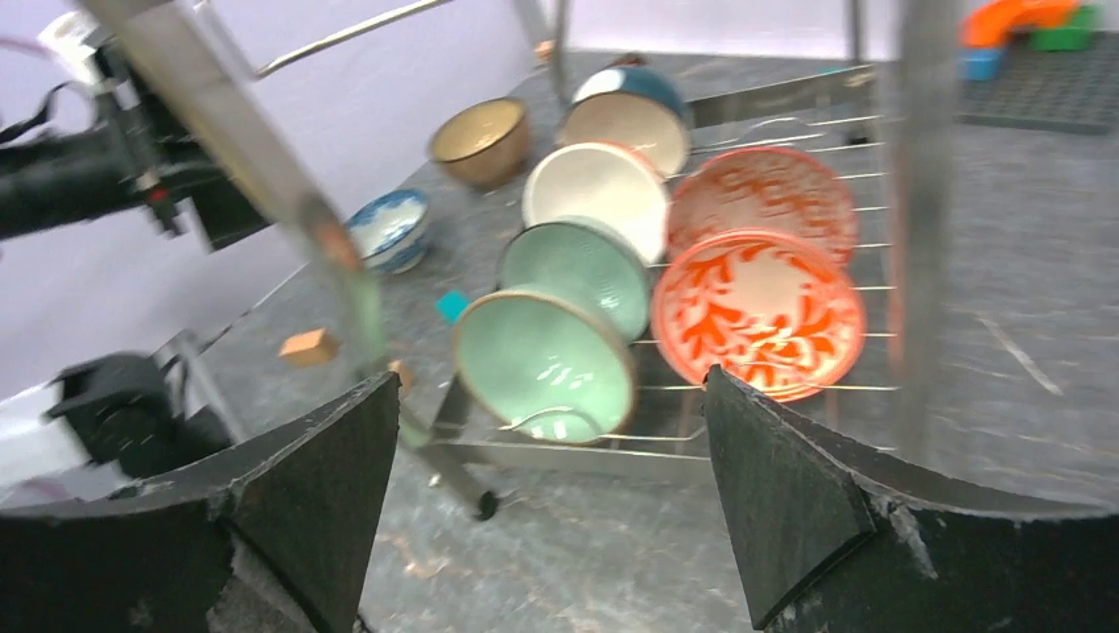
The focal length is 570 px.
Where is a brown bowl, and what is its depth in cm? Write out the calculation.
Location: (475, 157)
Edge pixels: (442, 168), (528, 125)
Apparent span = √((528 - 442)² + (168 - 125)²) = 96 px
Real span ≈ 11.3 cm
Depth = focal length · real span / apparent span = 570 · 11.3 / 96 = 67.1 cm
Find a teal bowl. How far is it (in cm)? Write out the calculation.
Location: (541, 355)
Edge pixels: (457, 323), (634, 406)
Apparent span = √((634 - 457)² + (406 - 323)²) = 195 px
Real span ≈ 11.9 cm
Depth = focal length · real span / apparent span = 570 · 11.9 / 195 = 34.8 cm
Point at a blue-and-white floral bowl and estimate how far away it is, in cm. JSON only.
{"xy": [389, 223], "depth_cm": 69.0}
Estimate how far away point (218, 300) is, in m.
0.784
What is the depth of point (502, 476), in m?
0.427
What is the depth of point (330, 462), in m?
0.102
